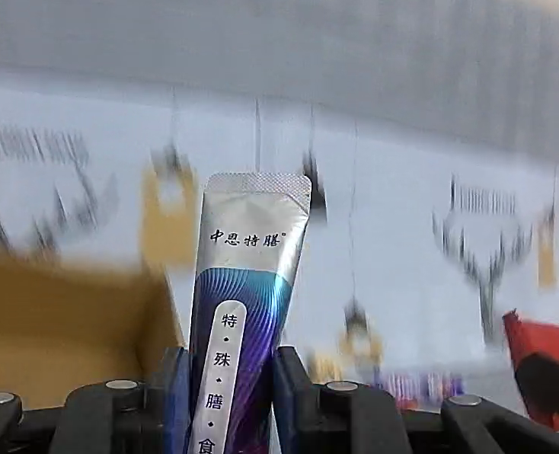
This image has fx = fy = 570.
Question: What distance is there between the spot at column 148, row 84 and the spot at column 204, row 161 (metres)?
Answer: Roughly 0.109 metres.

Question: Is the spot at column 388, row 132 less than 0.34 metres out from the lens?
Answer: No.

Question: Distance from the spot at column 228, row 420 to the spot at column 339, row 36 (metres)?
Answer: Roughly 0.647 metres.

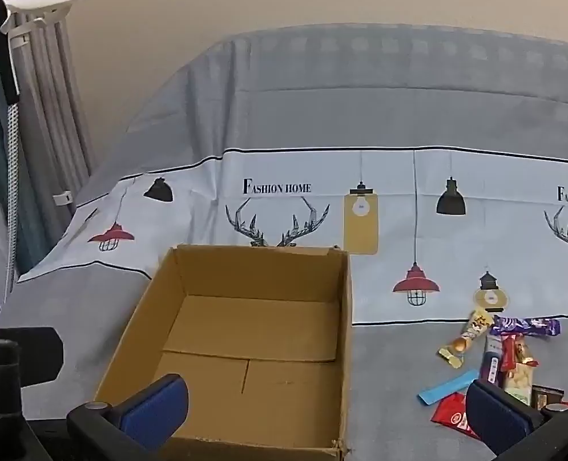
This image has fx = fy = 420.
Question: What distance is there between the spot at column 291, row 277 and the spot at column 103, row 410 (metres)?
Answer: Roughly 0.581 metres.

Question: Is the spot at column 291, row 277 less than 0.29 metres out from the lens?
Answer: No.

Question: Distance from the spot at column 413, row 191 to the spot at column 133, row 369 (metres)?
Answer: Roughly 0.545 metres.

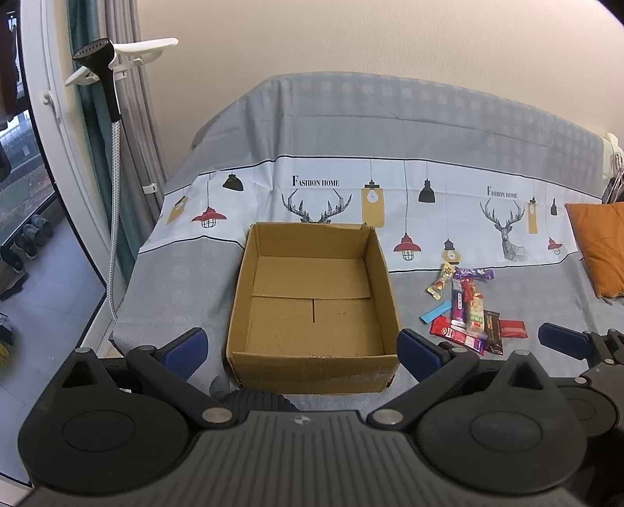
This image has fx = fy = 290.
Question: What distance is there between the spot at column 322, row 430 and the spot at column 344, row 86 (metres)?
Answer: Roughly 0.874 metres.

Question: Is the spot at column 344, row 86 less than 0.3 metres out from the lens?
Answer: No.

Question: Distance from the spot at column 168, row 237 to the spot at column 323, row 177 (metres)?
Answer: Roughly 0.432 metres.

